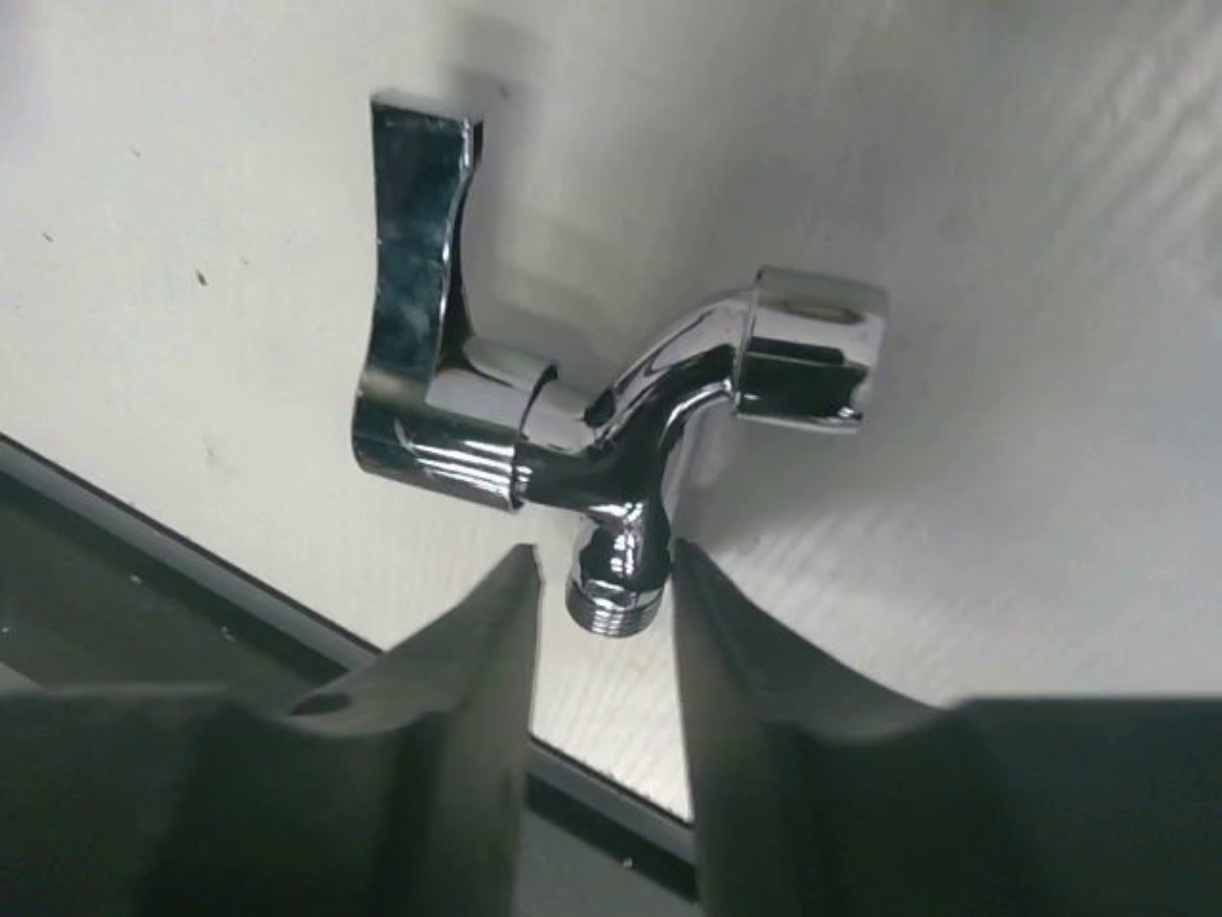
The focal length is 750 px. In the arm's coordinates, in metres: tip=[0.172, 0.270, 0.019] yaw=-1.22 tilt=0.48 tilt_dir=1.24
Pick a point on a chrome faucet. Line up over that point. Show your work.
Chrome faucet: pixel (461, 415)
Spot straight below the gripper: (606, 555)
Offset right in the image ≈ -0.021 m
Offset up in the image ≈ 0.034 m
Image right, in the arm's axes = (cos(yaw), sin(yaw)) = (cos(-1.22), sin(-1.22)) = (0.344, -0.939)
Image up, in the arm's axes = (-sin(yaw), cos(yaw)) = (0.939, 0.344)
Move = offset right · image right + offset up · image up = -0.021 · (0.344, -0.939) + 0.034 · (0.939, 0.344) = (0.025, 0.031) m
Goal = tip + move = (0.172, 0.270) + (0.025, 0.031) = (0.197, 0.301) m
Distance to move = √(0.025² + 0.031²) = 0.040 m
Lined up before moving (within 0.02 m)? 0.040 ≥ 0.02, so no
